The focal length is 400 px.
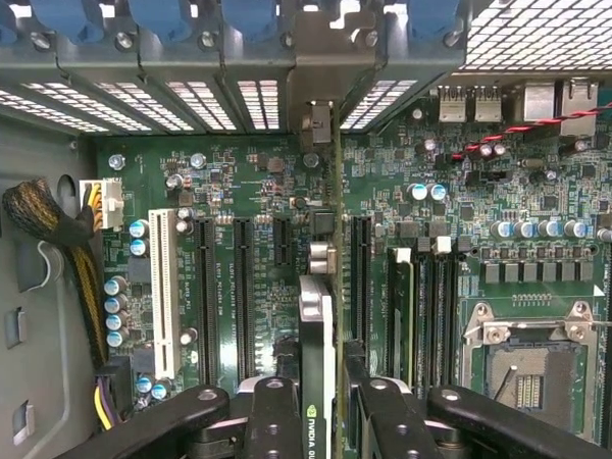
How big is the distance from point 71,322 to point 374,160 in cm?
17.1

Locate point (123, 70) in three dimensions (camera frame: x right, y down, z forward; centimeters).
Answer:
(-4.7, -4.1, 10.2)

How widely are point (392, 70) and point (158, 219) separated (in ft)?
0.442

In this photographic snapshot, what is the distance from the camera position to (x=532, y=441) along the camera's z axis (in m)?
0.081

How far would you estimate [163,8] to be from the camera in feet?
0.281

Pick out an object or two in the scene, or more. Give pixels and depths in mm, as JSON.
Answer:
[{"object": "computer case", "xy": [34, 286], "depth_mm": 160}, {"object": "empty processor socket", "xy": [526, 361], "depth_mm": 223}, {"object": "green motherboard", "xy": [256, 193], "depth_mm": 210}, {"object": "gpu", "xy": [316, 337], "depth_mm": 140}]

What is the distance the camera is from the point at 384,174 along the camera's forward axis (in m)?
0.213

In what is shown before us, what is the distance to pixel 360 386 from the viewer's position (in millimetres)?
109

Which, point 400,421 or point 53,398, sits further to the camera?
point 53,398

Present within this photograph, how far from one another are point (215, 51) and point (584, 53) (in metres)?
0.145

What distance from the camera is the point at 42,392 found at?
0.548 ft

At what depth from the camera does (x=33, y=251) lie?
159mm

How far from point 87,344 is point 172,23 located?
0.579ft

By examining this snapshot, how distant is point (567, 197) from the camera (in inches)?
8.61

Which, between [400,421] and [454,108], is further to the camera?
[454,108]

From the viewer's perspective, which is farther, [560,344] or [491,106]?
[560,344]

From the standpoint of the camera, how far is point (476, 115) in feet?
0.645

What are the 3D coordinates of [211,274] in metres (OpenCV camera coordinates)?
(-0.049, 0.024, 0.209)
